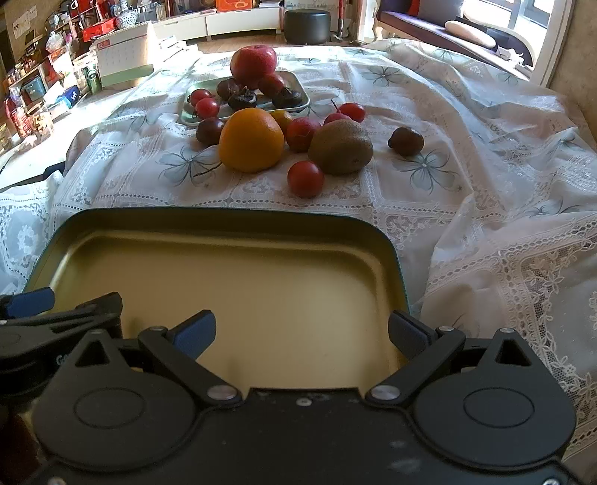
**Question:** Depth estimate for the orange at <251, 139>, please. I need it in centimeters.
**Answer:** Measured from the camera, the orange at <251, 139> is 25 centimeters away.

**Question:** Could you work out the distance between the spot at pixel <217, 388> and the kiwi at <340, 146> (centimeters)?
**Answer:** The actual distance between the spot at pixel <217, 388> and the kiwi at <340, 146> is close to 24 centimeters.

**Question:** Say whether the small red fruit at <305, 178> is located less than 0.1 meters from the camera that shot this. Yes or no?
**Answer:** no

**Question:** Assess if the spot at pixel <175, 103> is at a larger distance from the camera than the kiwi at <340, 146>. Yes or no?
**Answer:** yes

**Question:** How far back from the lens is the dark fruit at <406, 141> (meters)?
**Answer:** The dark fruit at <406, 141> sits 0.28 meters from the camera.

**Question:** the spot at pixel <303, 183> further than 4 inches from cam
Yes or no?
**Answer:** yes

